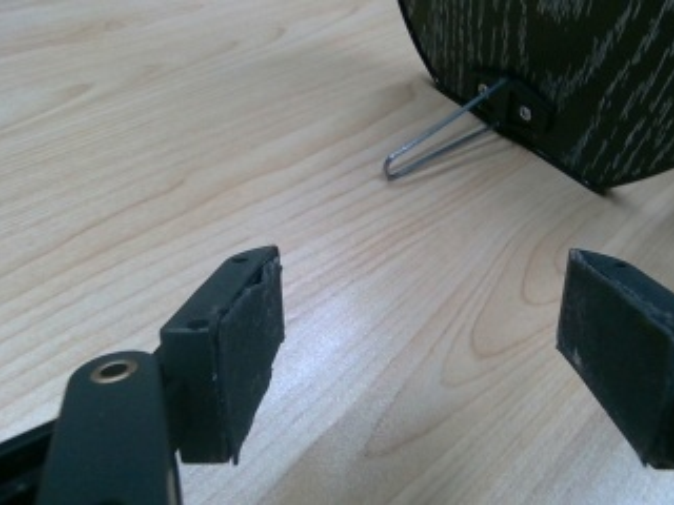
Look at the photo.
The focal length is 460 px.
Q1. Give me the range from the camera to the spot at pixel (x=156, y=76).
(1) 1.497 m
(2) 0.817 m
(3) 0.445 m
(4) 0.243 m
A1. 4

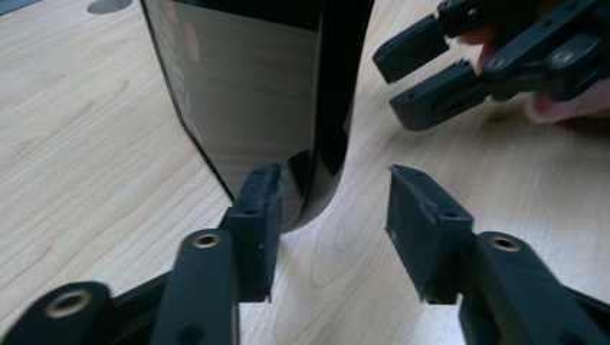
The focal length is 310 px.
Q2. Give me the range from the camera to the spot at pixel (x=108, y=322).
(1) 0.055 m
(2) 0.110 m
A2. 1

